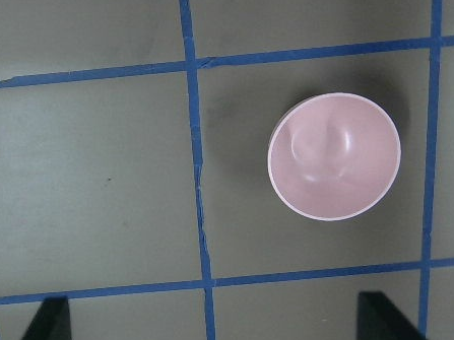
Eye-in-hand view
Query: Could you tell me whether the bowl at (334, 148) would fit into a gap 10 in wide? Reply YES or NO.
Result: YES
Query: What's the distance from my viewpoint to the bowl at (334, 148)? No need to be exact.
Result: 47 cm
